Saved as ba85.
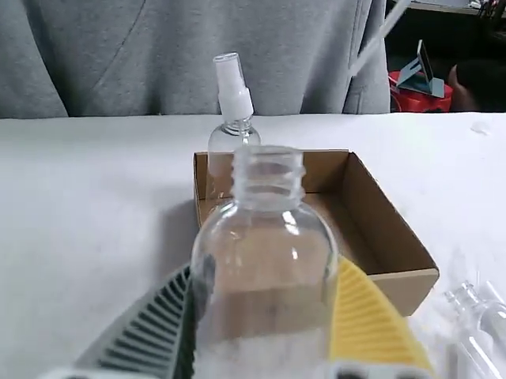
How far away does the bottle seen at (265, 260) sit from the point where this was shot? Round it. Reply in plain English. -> Estimated at 0.09 m.
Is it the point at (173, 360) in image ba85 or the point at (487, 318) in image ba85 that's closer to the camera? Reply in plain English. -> The closer one is the point at (173, 360) in image ba85.
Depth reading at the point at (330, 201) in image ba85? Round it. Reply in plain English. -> About 0.38 m from the camera.
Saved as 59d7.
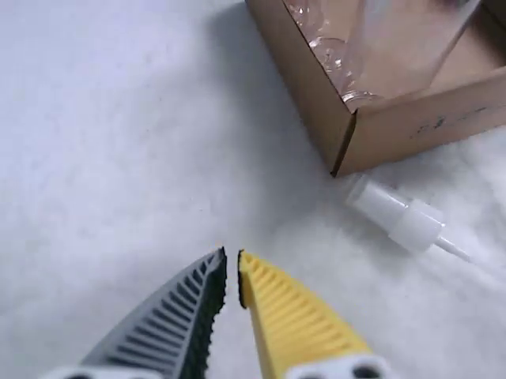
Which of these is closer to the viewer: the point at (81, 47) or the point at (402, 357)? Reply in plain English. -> The point at (402, 357), I think.
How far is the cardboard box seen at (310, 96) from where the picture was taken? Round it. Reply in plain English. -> 0.18 m.
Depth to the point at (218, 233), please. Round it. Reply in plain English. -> Estimated at 0.17 m.
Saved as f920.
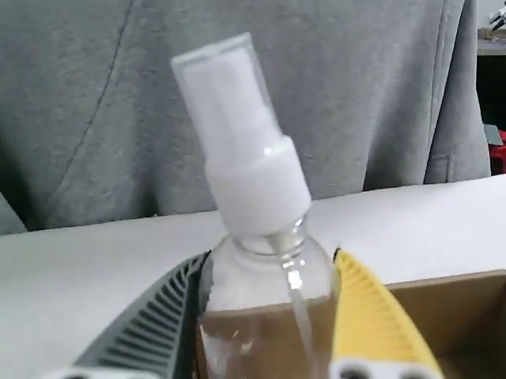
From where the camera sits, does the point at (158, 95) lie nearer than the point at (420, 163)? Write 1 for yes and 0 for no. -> 1
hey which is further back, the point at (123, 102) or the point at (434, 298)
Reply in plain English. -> The more distant is the point at (123, 102).
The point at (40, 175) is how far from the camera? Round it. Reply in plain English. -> Looks like 0.31 m.
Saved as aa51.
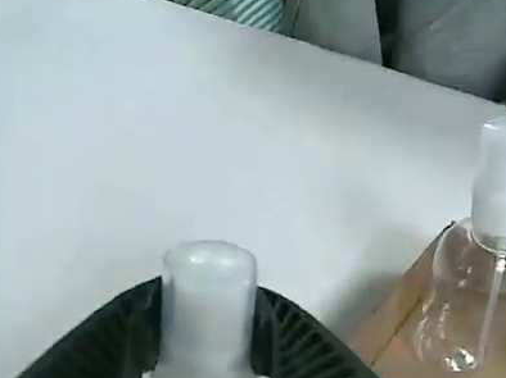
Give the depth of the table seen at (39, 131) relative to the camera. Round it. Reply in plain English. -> Depth: 0.45 m.
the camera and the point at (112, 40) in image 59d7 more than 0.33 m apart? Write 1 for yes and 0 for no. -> 0
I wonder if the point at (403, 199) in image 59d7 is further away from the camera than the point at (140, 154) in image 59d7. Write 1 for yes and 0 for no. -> 0
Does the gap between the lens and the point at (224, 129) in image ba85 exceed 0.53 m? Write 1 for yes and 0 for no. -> 0
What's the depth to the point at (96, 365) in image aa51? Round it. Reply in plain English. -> The point at (96, 365) in image aa51 sits about 0.10 m away.
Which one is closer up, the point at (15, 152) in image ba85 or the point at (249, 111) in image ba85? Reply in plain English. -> The point at (249, 111) in image ba85 is nearer.
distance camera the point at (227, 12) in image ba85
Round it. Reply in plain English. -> Close to 0.41 m.
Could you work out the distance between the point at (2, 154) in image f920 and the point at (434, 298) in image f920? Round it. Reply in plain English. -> Just about 0.33 m.
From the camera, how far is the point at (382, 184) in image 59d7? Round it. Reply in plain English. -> About 0.18 m.
